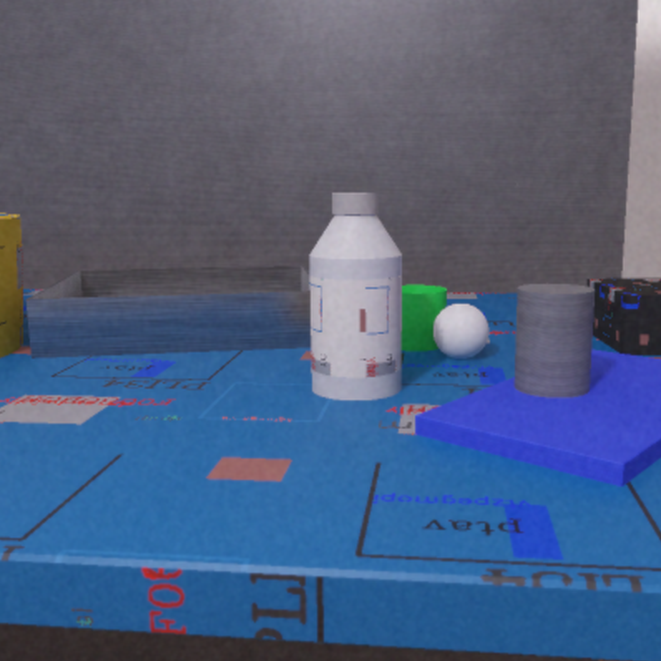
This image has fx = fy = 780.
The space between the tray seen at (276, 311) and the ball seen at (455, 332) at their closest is 9.4 cm.
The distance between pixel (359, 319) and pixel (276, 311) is 17.0 cm.
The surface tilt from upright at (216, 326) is 0 deg.
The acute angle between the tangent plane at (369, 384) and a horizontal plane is 90 deg.
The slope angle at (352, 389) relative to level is 90 deg.
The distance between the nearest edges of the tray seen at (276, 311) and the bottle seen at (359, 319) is 10.3 cm.
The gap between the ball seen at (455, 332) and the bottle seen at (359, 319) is 6.7 cm.
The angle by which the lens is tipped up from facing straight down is 79 deg.
